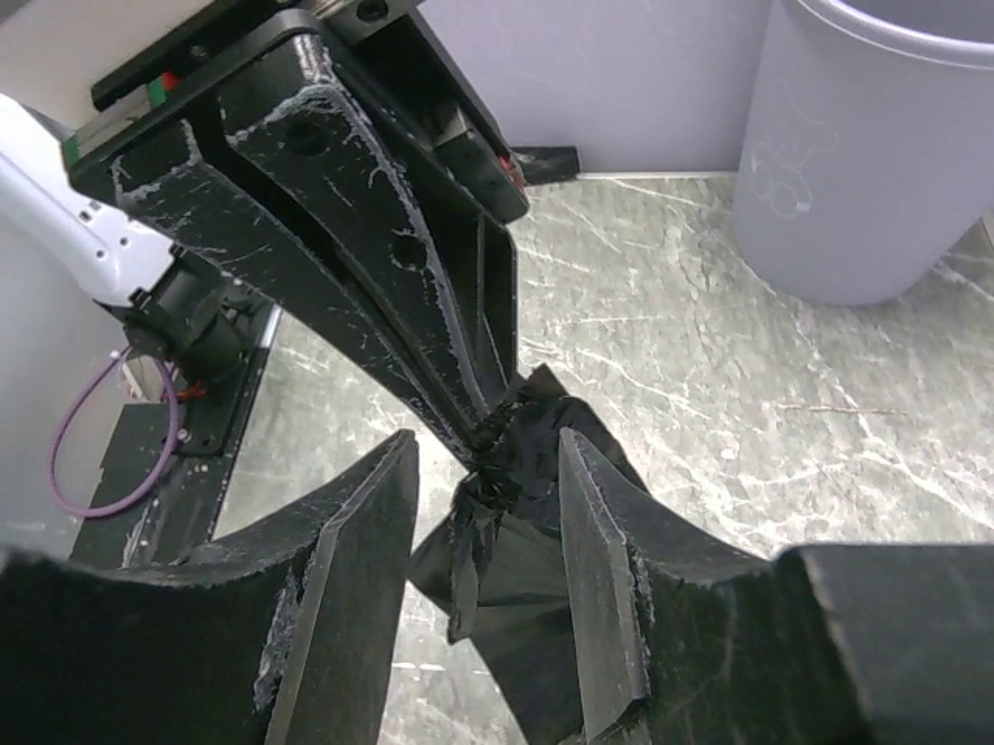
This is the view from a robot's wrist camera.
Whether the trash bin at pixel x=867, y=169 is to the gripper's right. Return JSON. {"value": true}
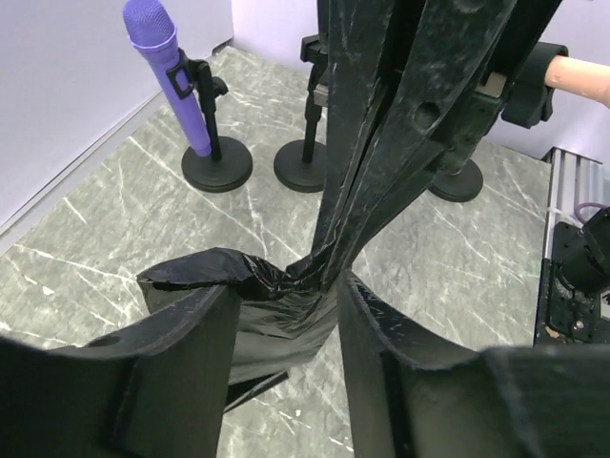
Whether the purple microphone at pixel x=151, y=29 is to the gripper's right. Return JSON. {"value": false}
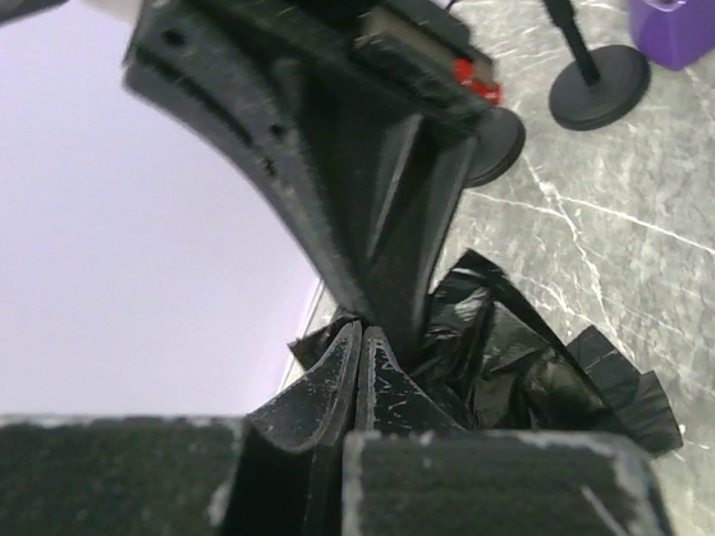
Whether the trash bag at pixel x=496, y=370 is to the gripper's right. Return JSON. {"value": true}
